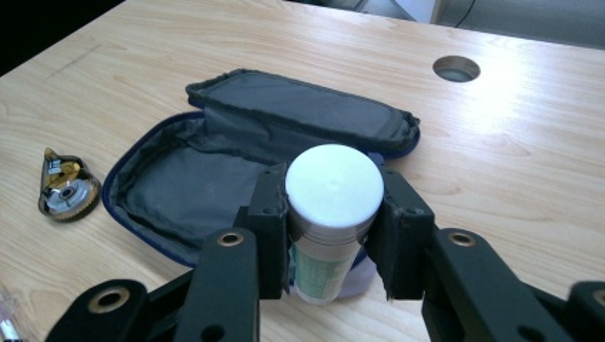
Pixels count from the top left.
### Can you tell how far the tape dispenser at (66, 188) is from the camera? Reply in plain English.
The tape dispenser at (66, 188) lies at roughly 0.28 meters from the camera.

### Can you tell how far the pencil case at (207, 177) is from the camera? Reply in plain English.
The pencil case at (207, 177) lies at roughly 0.27 meters from the camera.

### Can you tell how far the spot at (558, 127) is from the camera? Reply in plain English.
The spot at (558, 127) lies at roughly 0.28 meters from the camera.

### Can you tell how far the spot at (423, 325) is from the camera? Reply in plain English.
The spot at (423, 325) lies at roughly 0.20 meters from the camera.

